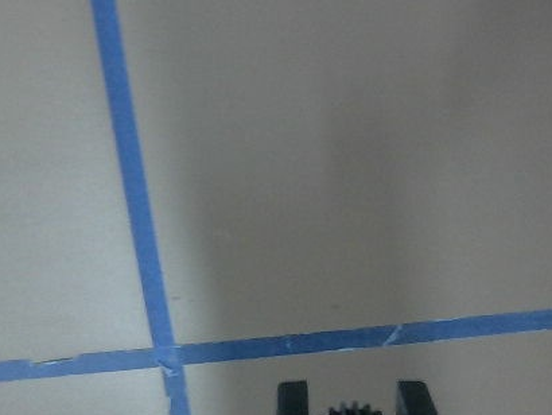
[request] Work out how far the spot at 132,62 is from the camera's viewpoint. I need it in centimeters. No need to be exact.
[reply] 28cm
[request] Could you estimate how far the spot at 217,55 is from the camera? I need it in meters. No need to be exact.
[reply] 0.27m
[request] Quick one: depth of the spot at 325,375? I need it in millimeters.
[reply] 312mm
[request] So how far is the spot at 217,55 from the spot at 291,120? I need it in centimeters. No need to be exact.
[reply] 4cm
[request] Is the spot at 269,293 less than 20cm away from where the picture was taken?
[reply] no
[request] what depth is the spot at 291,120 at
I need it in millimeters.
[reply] 281mm
